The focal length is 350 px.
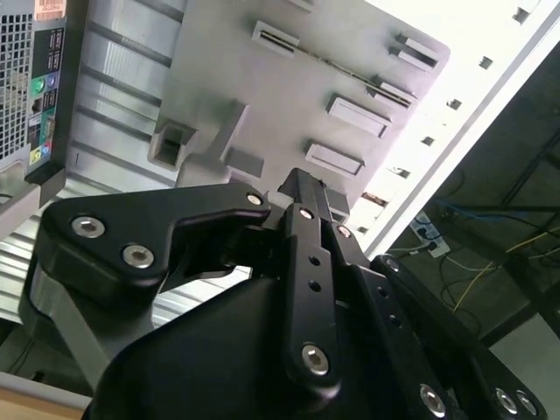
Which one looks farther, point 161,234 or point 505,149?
point 505,149

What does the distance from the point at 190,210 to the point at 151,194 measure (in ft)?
0.036

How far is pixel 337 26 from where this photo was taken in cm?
28.1

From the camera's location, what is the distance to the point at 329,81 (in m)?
0.305

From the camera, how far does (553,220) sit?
4.231ft

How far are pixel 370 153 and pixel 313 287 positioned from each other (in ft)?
0.892

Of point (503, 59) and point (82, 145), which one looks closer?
point (503, 59)

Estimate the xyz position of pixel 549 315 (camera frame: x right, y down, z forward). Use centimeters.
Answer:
(88.4, 35.2, 111.7)

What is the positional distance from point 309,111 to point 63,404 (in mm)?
1016

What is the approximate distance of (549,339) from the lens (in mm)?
1490

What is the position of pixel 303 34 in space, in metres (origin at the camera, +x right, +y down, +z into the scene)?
(0.020, -0.143, 0.285)

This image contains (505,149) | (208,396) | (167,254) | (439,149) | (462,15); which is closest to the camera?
(208,396)

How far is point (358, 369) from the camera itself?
0.077 m

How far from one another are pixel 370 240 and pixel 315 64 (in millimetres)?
207

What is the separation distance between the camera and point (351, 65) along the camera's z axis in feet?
0.973

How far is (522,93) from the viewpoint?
1075 mm

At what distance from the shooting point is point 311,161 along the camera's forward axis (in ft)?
1.091

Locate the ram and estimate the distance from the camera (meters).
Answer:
(351, 73), 0.300 meters
